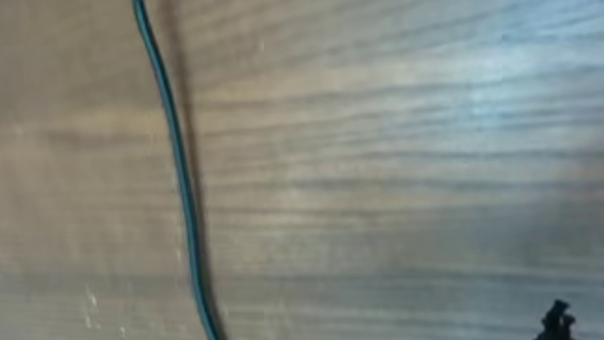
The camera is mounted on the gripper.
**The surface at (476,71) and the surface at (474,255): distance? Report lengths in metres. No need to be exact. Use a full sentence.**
A string stretched from the surface at (476,71) to the surface at (474,255) would measure 0.06 meters.

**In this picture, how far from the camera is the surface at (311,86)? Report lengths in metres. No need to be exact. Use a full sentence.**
The distance from the camera to the surface at (311,86) is 0.22 meters.

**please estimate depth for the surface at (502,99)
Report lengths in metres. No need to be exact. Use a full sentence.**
The range from the camera to the surface at (502,99) is 0.19 meters.

